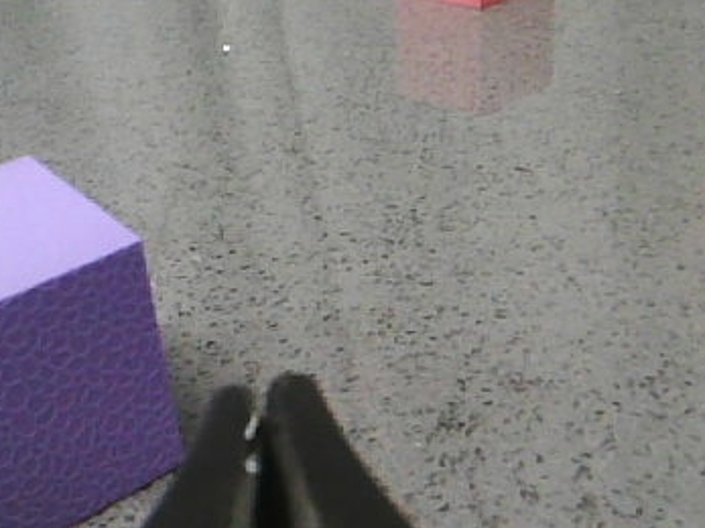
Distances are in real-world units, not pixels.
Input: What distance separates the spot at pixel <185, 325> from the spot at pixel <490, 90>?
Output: 0.190m
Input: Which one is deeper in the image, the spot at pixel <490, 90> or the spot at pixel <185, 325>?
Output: the spot at pixel <490, 90>
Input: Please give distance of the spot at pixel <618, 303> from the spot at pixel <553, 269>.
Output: 0.023m
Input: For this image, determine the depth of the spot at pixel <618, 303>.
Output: 0.280m
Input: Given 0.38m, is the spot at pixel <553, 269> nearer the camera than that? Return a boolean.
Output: true
